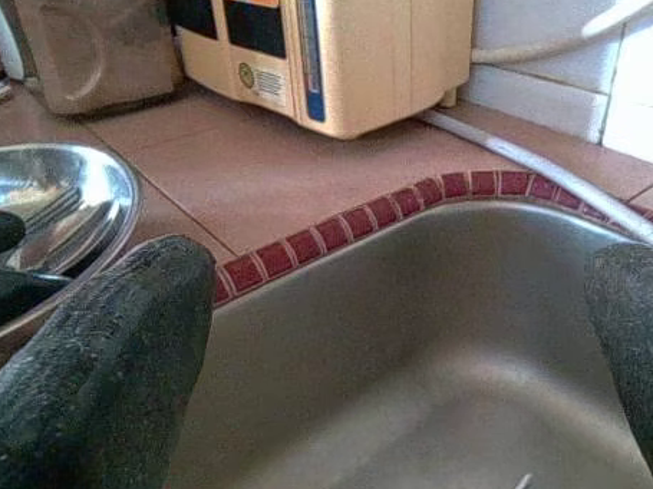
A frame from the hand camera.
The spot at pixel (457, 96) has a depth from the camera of 48.3 centimetres.
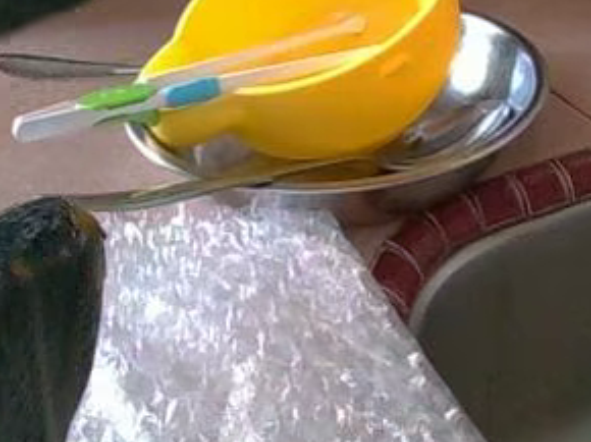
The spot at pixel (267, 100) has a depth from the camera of 26.8 centimetres.
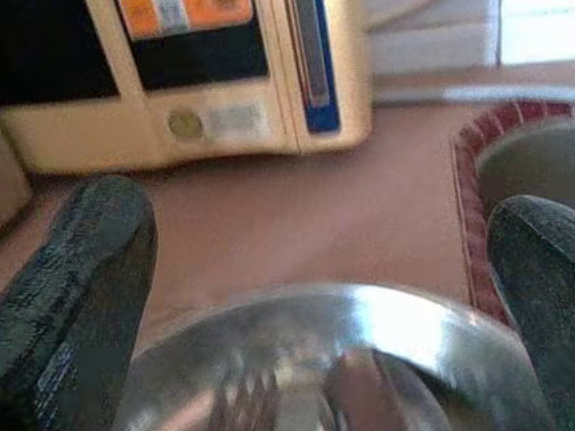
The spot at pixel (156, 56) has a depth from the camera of 28.4 centimetres.
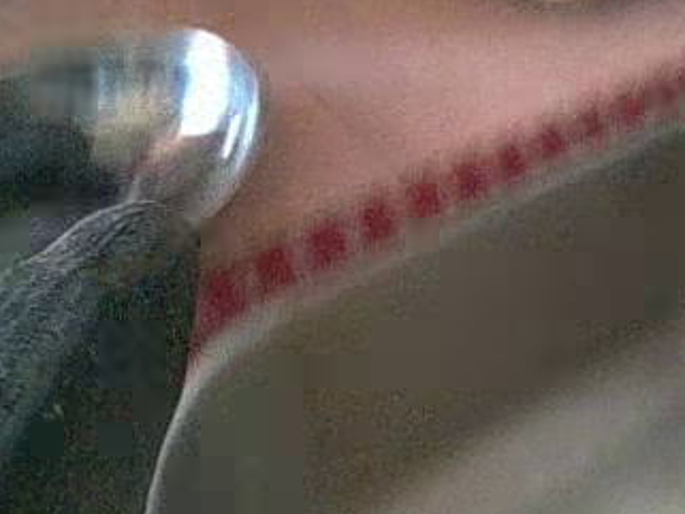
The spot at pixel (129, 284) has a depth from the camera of 8.1 centimetres.
